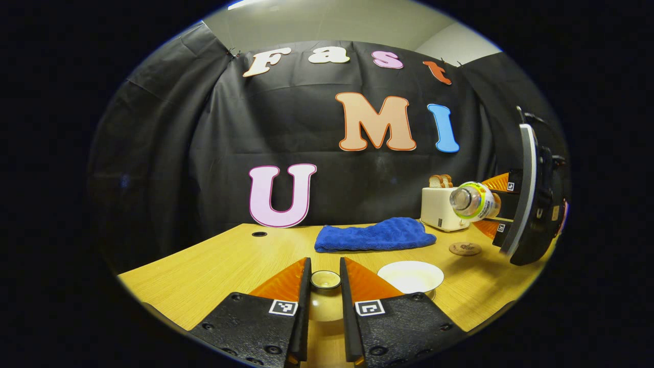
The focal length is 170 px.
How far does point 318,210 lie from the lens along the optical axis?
815 mm

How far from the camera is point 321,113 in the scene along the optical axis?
80.3cm

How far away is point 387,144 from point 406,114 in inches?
9.99

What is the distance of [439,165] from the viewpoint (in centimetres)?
78.6

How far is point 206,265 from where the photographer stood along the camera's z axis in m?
0.263

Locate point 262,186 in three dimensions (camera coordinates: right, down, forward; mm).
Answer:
(-341, 6, 811)

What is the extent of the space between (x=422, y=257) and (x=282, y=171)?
2.502 feet

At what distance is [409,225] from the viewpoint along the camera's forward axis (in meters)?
0.539

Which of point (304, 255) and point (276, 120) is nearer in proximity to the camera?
point (304, 255)

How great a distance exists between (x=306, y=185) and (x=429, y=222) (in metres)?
0.624

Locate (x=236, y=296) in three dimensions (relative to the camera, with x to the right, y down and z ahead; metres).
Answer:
(-0.054, 0.076, 0.065)

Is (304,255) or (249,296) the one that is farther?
(304,255)

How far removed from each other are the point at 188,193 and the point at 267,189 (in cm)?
57.2

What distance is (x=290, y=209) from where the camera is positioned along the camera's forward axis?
2.496ft

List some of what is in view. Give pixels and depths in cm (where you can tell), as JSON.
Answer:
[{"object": "open white teacup", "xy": [410, 276]}, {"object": "round coaster", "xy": [465, 248]}, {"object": "wooden table", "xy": [225, 261], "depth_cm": 30.8}, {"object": "blue towel", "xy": [375, 235], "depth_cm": 48.0}, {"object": "bottle", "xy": [472, 202]}, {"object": "cream toaster", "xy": [439, 209], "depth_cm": 56.2}]

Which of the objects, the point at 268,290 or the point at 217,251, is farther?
the point at 217,251

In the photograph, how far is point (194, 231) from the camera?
76.4cm

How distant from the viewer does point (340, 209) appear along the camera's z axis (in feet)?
2.684
